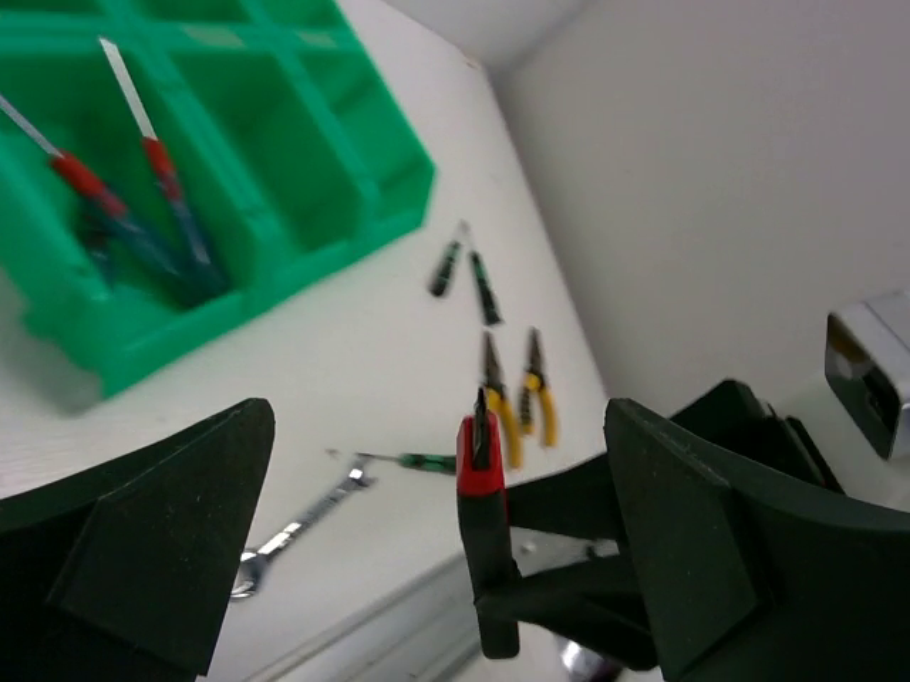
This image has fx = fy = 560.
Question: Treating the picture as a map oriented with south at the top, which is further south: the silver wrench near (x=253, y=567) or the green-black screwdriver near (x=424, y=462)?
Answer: The green-black screwdriver.

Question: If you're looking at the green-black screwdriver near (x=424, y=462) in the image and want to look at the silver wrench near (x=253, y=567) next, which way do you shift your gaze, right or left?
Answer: Left.

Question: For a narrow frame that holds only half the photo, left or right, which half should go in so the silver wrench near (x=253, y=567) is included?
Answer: Left.

